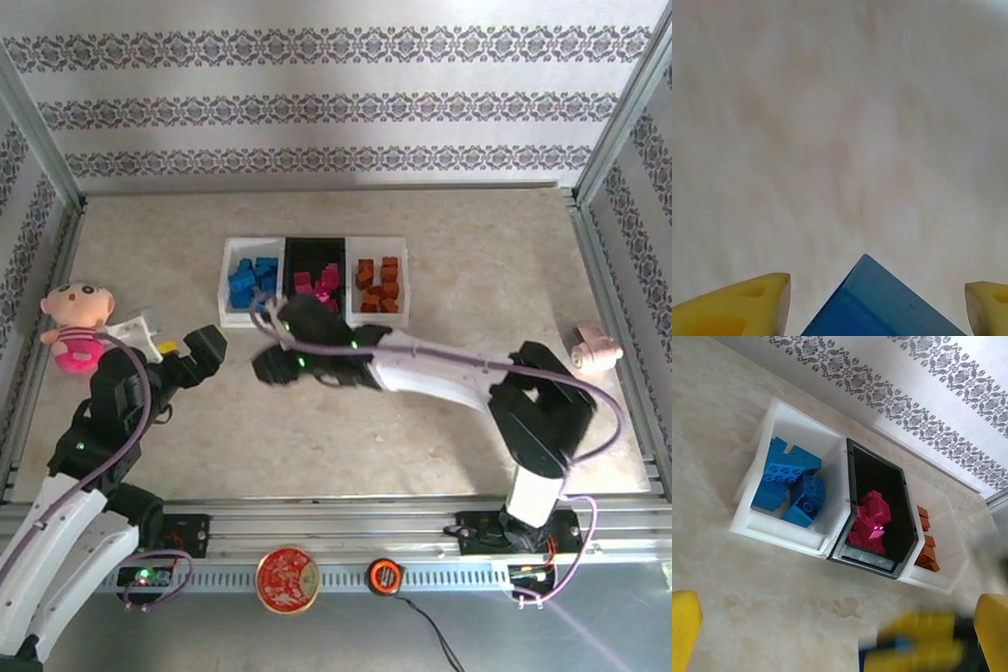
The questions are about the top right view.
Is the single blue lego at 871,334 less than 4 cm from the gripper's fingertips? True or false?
true
